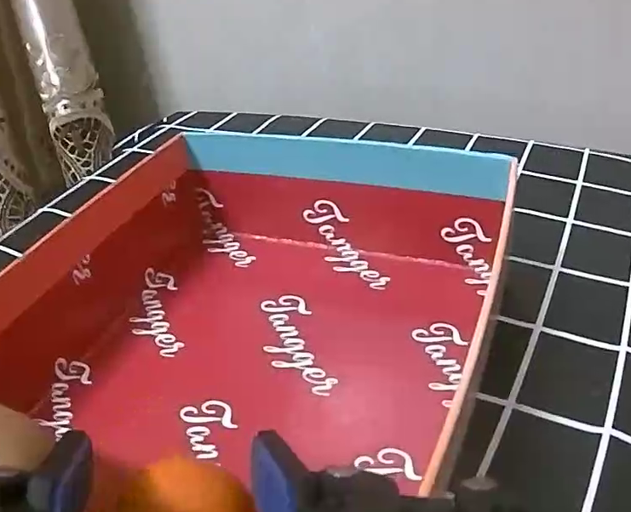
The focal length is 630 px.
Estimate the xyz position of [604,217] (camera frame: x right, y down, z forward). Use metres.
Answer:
(0.160, -0.023, 0.321)

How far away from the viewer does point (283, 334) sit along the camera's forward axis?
0.859 feet

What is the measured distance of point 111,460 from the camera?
208 millimetres

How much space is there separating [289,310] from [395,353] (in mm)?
53

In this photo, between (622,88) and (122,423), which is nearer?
(122,423)

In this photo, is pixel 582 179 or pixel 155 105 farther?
pixel 155 105

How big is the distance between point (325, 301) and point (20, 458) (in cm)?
15.3

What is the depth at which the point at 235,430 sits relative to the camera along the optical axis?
218 millimetres

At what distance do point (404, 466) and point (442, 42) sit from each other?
33.5 cm

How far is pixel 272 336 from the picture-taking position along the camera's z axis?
26.1 centimetres

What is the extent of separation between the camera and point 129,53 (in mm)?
576

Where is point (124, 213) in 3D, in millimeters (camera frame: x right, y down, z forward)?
(-86, -20, 276)

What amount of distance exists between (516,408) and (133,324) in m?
0.169

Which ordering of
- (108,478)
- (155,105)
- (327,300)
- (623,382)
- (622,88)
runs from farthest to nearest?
(155,105) → (622,88) → (327,300) → (623,382) → (108,478)

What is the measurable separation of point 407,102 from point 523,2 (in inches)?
4.90

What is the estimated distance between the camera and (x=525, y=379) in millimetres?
232

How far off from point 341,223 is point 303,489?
0.217 m

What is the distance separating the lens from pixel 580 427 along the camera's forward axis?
20.8cm

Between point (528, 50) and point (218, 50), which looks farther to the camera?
point (218, 50)

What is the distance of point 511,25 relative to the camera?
410 mm

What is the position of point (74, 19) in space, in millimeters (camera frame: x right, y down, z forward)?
(-206, -217, 509)

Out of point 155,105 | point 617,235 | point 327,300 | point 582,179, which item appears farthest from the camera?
point 155,105

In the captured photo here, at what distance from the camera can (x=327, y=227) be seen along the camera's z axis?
0.310 metres
